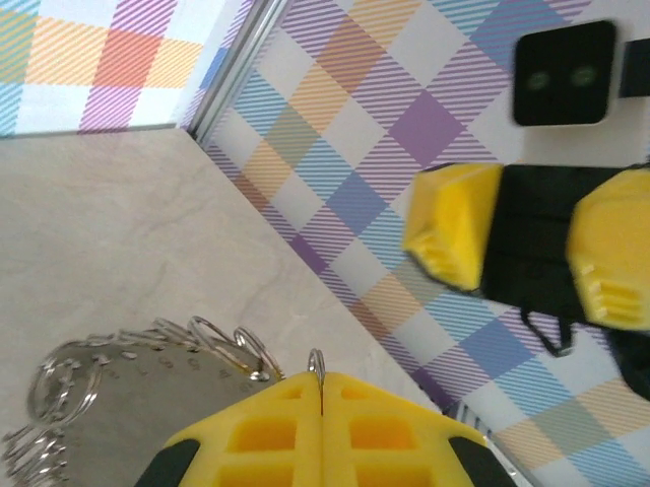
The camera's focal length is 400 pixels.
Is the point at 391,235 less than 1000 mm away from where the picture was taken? Yep.
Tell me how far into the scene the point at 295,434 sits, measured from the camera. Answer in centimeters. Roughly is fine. Around 7 cm.
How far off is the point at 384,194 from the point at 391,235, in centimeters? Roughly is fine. Just about 8 cm.
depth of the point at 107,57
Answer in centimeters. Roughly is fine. It's about 54 cm away.
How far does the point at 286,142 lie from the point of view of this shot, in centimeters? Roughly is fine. 75 cm.
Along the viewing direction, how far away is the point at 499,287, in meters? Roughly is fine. That's 0.19 m.
